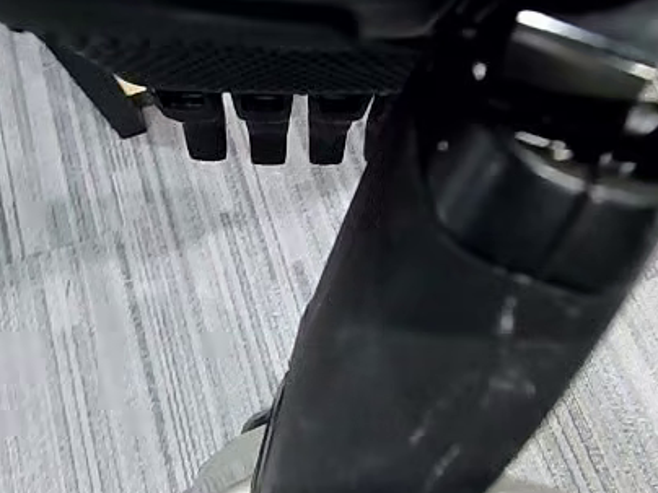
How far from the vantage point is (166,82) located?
82 millimetres

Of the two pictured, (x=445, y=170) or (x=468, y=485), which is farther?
(x=468, y=485)

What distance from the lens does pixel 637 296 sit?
626 millimetres

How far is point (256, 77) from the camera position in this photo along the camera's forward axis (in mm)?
78

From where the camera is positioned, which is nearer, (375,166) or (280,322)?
(375,166)

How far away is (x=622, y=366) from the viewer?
1.988 ft

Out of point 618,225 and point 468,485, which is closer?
point 618,225

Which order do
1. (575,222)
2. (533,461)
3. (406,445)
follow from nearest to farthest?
1. (575,222)
2. (406,445)
3. (533,461)

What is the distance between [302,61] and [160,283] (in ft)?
1.971

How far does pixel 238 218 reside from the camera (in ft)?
2.126

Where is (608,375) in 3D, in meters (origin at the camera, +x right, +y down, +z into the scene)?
(0.323, 0.148, 0.604)

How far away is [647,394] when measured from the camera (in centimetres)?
59.9

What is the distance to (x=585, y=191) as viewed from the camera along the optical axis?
0.050 metres

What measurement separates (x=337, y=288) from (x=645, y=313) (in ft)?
2.195

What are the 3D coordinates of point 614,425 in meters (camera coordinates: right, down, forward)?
(0.321, 0.200, 0.590)

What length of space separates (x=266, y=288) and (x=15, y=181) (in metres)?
0.380

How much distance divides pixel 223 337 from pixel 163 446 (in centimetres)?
13.9

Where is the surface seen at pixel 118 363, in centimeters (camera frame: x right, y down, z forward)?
(-25.8, 14.3, 60.4)

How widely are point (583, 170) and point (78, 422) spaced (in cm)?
66.2

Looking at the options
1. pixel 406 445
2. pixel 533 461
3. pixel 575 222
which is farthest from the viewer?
pixel 533 461

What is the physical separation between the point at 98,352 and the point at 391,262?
630 millimetres

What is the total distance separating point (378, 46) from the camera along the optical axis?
62 mm

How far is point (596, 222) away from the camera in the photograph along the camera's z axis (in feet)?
0.169
